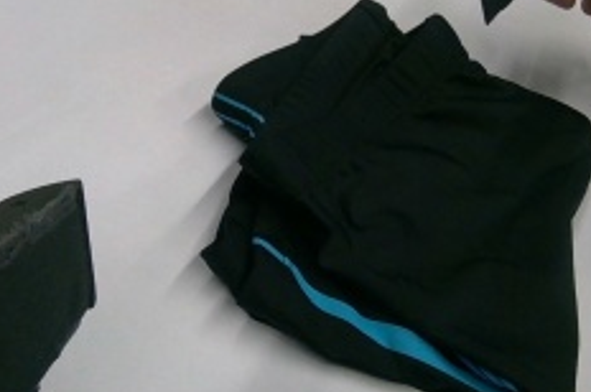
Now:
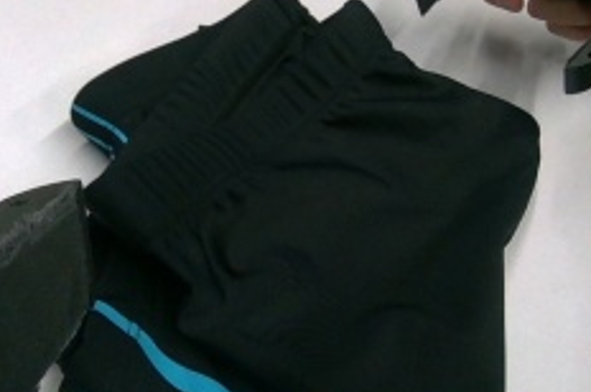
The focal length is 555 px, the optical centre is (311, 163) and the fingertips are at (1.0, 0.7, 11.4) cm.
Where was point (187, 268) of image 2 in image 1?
[327, 216]
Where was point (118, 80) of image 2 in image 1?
[249, 75]
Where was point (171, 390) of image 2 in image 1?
[317, 310]
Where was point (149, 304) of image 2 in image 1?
[292, 245]
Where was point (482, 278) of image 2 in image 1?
[553, 244]
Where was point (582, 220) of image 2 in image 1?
out of view
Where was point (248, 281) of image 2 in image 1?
[367, 233]
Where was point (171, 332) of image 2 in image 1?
[313, 266]
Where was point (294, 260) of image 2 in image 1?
[401, 220]
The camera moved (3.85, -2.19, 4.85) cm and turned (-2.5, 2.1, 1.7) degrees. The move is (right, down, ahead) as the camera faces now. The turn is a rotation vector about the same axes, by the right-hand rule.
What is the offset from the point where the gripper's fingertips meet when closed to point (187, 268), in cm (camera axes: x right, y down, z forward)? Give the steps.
In image 1: (327, 216)
Lens distortion: small
Without the rotation = (327, 216) rotated by (2.5, -2.1, -1.7) degrees = (308, 191)
Disparity in x = 308 − 187 = 121 px
Pixels from centre = 308 − 311 = -3 px
Depth = (focal length × move right − pixels from centre × move ahead) ÷ disparity = (555 × 3.85 − (-3) × 4.85) ÷ 121 = (2136.75 − (-14.55)) ÷ 121 = 2151.3 ÷ 121 = 17.8 cm
Right of the camera = (x − centre x) × depth ÷ focal length = (187 − 311) × 17.8 ÷ 555 = -4.0 cm
Down from the camera = (y − centre y) × depth ÷ focal length = (268 − 163) × 17.8 ÷ 555 = 3.4 cm
From the fingertips = (right, down, depth) − fingertips = (-4.0, 3.4, 17.8) − (1.0, 0.7, 11.4) = (-5.0, 2.7, 6.4) cm
If I closed now, would that point be between the fingertips? no
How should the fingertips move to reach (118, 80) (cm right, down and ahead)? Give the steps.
In image 1: (249, 75)
Lens distortion: small
Without the rotation = (249, 75) rotated by (2.5, -2.1, -1.7) degrees = (225, 52)
Disparity in x = 225 − 118 = 107 px
Pixels from centre = 225 − 311 = -86 px
Depth = (focal length × move right − pixels from centre × move ahead) ÷ disparity = (555 × 3.85 − (-86) × 4.85) ÷ 107 = (2136.75 − (-417.1)) ÷ 107 = 2553.85 ÷ 107 = 23.9 cm
Right of the camera = (x − centre x) × depth ÷ focal length = (118 − 311) × 23.9 ÷ 555 = -8.3 cm
Down from the camera = (y − centre y) × depth ÷ focal length = (80 − 163) × 23.9 ÷ 555 = -3.6 cm
From the fingertips = (right, down, depth) − fingertips = (-8.3, -3.6, 23.9) − (1.0, 0.7, 11.4) = (-9.3, -4.3, 12.5) cm
If I closed now, would that point be between the fingertips? no
